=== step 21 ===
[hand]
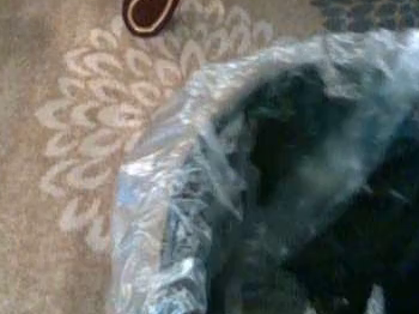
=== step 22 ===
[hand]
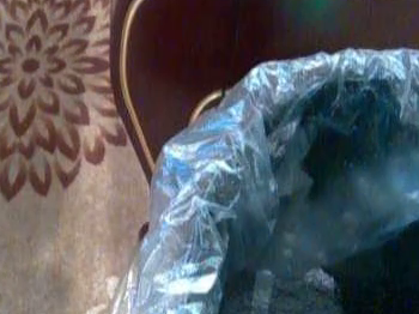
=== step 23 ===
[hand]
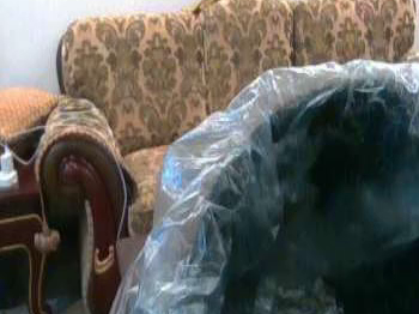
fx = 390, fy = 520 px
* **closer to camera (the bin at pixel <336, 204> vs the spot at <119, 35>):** The bin at pixel <336, 204>
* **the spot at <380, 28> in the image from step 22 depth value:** 391mm
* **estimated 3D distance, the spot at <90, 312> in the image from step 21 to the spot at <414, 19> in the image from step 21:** 689mm
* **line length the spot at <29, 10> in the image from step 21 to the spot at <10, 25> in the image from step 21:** 43mm
